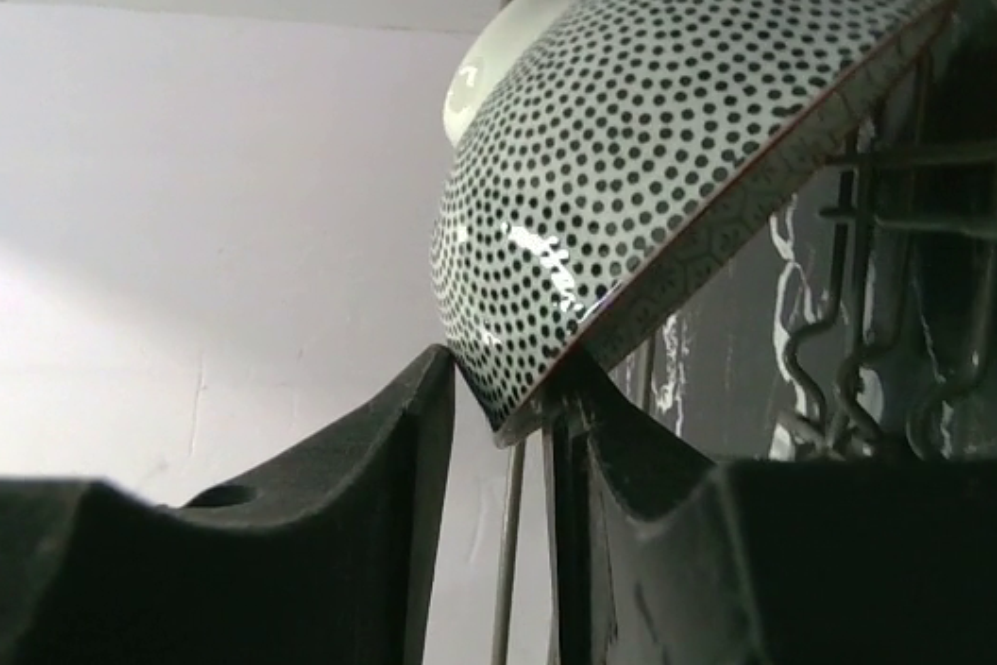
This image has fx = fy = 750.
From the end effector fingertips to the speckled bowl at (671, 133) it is 6.6 centimetres.
